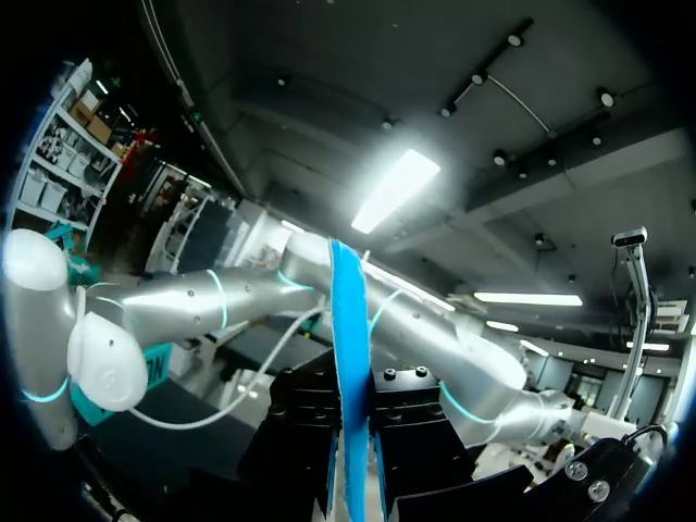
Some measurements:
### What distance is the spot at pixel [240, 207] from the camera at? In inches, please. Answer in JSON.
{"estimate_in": 192.0}

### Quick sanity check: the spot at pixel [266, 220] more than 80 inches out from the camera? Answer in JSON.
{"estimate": true}

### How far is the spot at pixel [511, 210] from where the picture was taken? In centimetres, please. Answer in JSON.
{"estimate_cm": 188.9}

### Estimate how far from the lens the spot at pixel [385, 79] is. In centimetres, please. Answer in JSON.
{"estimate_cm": 158.9}

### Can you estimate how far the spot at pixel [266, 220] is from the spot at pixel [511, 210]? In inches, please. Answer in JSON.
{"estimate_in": 189.1}

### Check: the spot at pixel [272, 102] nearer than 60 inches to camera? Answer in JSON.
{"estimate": false}

